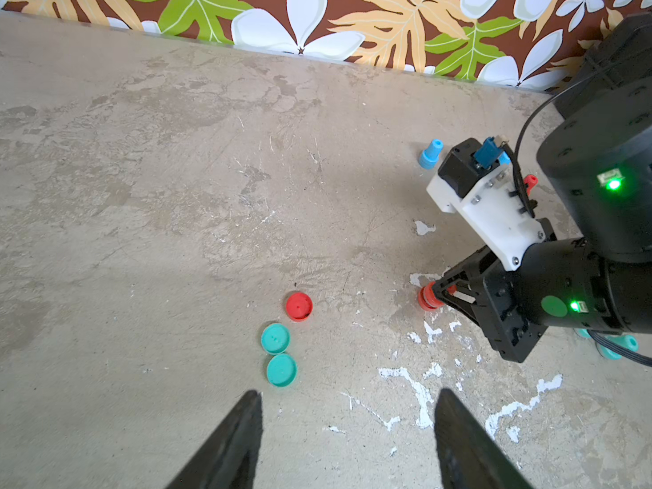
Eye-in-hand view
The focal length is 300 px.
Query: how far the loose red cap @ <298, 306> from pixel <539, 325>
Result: About 20.7 centimetres.
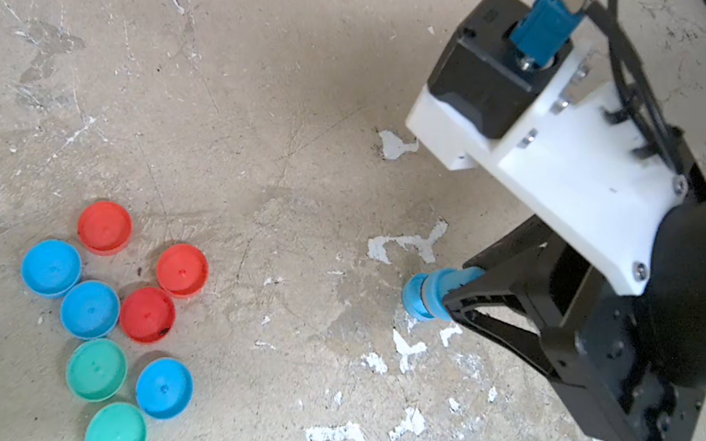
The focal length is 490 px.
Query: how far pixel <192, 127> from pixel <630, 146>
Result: About 21.9 centimetres.
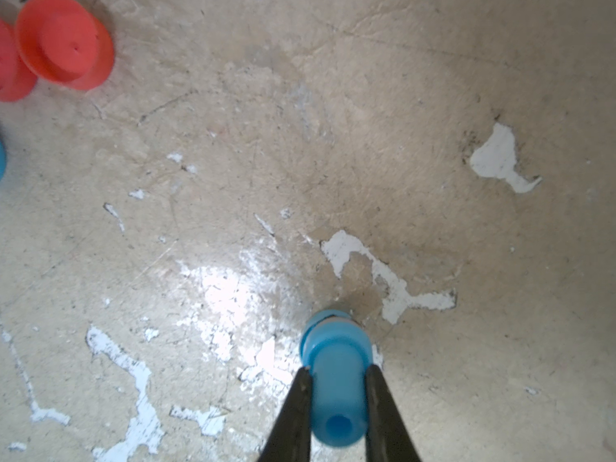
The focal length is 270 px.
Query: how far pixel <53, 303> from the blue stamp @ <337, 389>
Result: About 11.9 centimetres.
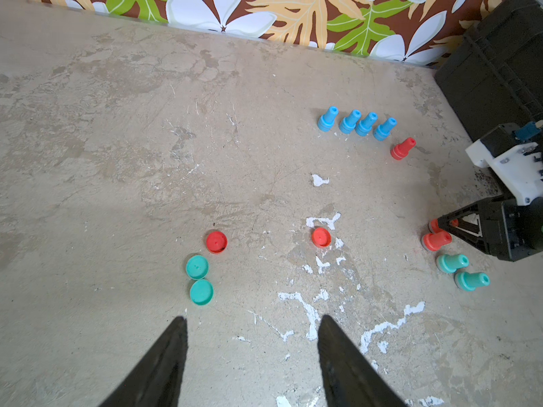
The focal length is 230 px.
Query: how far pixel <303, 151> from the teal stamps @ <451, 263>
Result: About 27.0 centimetres.
